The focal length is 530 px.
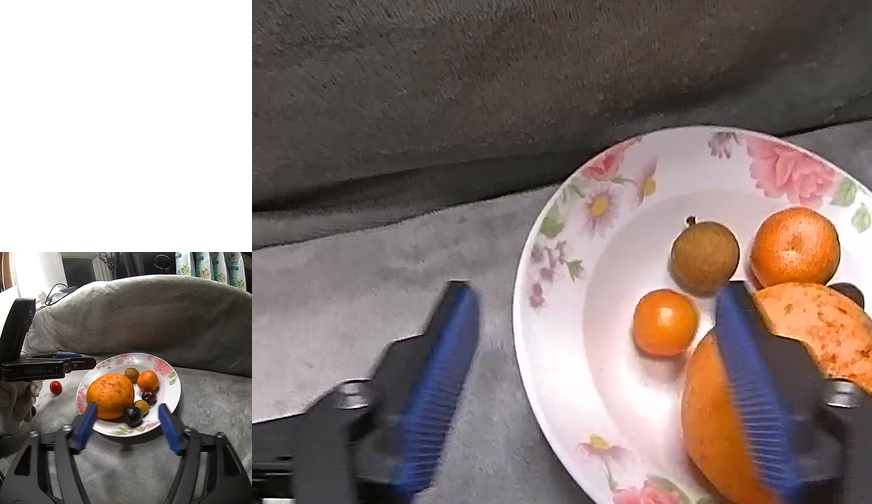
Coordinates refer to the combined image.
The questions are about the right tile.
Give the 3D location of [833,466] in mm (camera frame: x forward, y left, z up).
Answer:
(65, -38, -33)

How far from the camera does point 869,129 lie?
288 millimetres

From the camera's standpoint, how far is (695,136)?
21.5 centimetres

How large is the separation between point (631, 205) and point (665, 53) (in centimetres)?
6.0

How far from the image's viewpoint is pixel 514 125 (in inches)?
7.30

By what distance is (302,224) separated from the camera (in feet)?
0.648

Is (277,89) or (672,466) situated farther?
(672,466)

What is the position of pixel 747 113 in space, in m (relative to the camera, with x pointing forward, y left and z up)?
(0.246, -0.093, 0.067)

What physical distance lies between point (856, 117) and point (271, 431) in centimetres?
32.8

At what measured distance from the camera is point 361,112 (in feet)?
0.509

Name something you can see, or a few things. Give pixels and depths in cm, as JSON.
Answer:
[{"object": "brown longan", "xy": [703, 257], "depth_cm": 18.9}, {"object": "mandarin", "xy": [794, 247], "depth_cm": 18.8}, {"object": "floral plate", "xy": [558, 247], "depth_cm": 18.2}, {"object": "small orange kumquat", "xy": [666, 322], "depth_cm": 17.3}]

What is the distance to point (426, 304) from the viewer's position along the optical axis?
0.190 meters

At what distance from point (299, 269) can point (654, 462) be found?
145 millimetres

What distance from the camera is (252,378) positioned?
16.2cm

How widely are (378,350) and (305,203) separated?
2.72 inches

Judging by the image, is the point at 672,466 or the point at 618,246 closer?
the point at 672,466

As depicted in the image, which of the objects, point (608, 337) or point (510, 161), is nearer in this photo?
point (608, 337)

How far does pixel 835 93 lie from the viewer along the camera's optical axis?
0.841 feet
